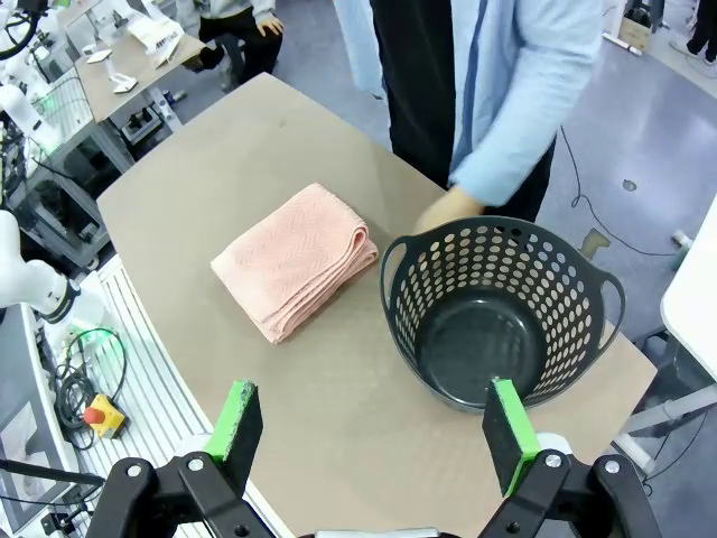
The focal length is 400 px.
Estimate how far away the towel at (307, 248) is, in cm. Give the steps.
Physical span ≈ 24.2 cm
Endpoints: (241, 305), (352, 210)
Span in the image = √((352 − 241)² + (305 − 210)²) = 146 px
Depth = focal length × physical span / span in the image = 400 × 24.2 / 146 = 66.3 cm
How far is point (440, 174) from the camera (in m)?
0.77
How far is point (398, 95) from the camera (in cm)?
69.6
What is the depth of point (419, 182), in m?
0.77
